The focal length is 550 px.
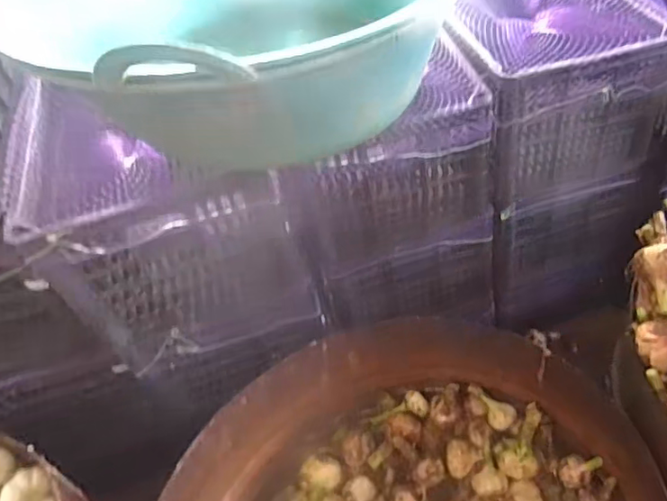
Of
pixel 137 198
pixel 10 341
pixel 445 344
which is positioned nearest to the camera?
pixel 137 198

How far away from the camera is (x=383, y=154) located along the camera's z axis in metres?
0.764

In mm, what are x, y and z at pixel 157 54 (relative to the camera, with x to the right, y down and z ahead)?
(-138, -162, 497)

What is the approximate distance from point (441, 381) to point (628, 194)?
517 mm

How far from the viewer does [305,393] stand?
845 millimetres

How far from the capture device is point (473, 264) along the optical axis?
40.26 inches

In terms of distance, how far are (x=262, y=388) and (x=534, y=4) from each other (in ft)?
2.612

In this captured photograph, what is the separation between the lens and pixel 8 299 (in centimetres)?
86.3

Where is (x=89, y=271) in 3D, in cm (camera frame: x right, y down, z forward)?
(-29.2, 2.7, 76.4)

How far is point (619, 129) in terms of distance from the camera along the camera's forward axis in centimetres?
87.7

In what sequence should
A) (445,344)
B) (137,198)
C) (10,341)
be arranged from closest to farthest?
1. (137,198)
2. (445,344)
3. (10,341)

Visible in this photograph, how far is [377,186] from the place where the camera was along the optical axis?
31.96 inches

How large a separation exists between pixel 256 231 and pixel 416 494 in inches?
17.47

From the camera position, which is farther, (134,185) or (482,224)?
(482,224)

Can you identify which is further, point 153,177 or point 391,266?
point 391,266

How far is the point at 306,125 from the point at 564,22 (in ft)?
1.801

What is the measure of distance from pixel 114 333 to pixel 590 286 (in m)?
0.911

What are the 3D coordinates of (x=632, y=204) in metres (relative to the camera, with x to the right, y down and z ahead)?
(0.584, -0.091, 0.982)

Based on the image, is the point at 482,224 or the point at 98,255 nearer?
the point at 98,255

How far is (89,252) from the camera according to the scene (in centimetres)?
73.8

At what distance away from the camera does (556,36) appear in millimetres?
842

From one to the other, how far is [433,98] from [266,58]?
0.322 meters

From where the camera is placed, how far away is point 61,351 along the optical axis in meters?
0.970
